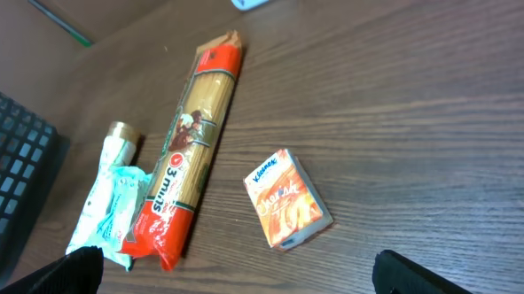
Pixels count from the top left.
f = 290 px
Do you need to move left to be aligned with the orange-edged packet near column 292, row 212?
no
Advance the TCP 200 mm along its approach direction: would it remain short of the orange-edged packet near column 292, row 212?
no
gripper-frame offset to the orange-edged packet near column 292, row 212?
right 43 mm, down 66 mm, forward 121 mm
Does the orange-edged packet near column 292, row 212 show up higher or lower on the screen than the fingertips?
higher
